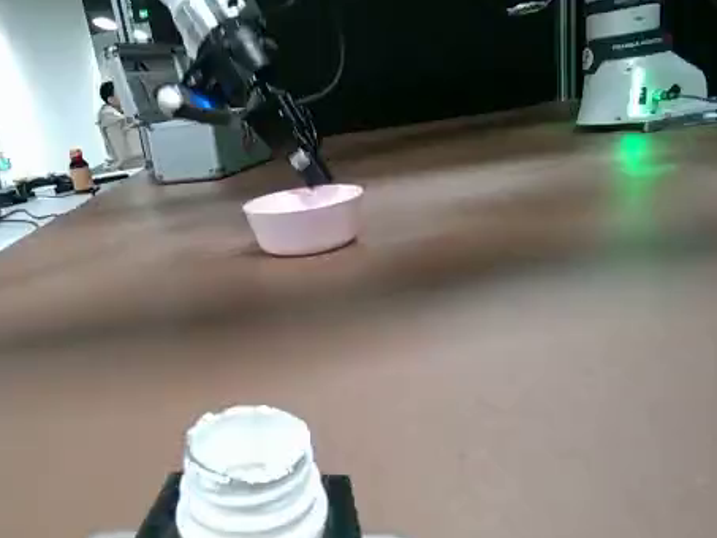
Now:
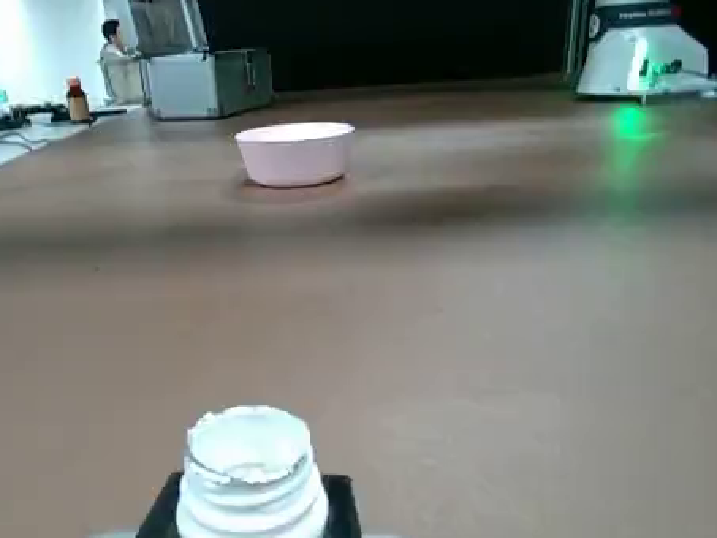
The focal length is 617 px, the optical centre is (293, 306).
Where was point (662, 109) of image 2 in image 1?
[666, 136]
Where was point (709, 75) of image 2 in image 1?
[710, 98]
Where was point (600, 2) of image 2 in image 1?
[591, 35]
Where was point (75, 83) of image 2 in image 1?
[77, 154]
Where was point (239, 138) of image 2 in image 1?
[247, 209]
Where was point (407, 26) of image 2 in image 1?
[399, 69]
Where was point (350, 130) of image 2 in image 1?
[358, 193]
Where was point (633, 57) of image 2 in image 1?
[631, 86]
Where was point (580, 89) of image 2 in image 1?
[580, 121]
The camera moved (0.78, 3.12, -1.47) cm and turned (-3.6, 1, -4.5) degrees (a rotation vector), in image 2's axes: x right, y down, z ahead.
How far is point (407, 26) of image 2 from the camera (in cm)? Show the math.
In image 1: (399, 69)
Lens distortion: small
Corrected for the turn = (399, 69) rotated by (3.6, -1, 4.5) degrees = (411, 33)
Disparity in y = 33 - 26 = 7 px, too small to triangulate
Depth by eye: about 161.6 cm
